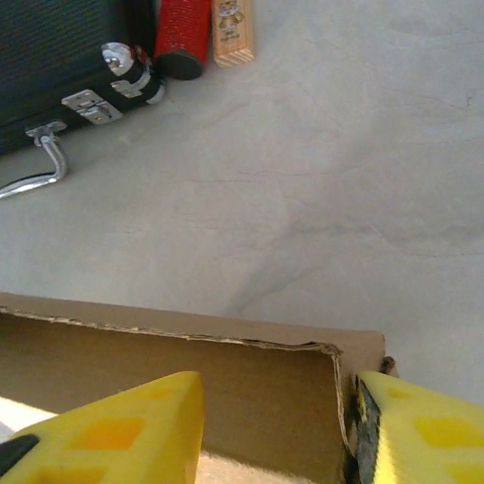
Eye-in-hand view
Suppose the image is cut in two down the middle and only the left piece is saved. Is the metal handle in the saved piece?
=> Yes
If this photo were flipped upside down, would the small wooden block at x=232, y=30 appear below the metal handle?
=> Yes
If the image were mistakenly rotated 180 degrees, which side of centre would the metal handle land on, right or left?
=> Right
